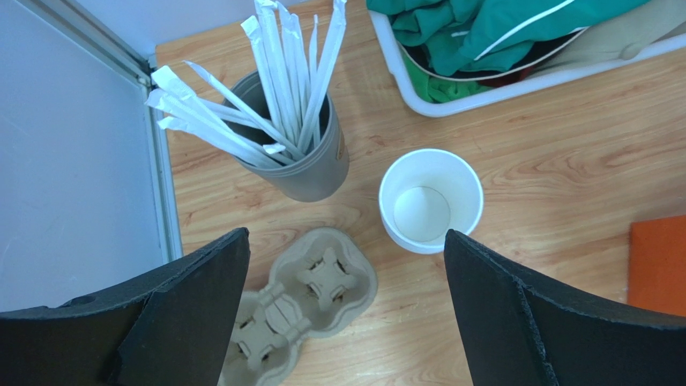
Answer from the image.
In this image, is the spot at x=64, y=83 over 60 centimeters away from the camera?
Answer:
No.
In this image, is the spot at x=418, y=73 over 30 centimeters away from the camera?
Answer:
Yes.
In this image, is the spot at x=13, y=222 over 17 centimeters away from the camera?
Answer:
Yes.
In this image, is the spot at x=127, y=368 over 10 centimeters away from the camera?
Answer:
No.
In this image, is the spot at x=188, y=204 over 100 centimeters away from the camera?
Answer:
No.
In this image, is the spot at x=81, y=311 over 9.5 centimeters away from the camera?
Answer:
No.
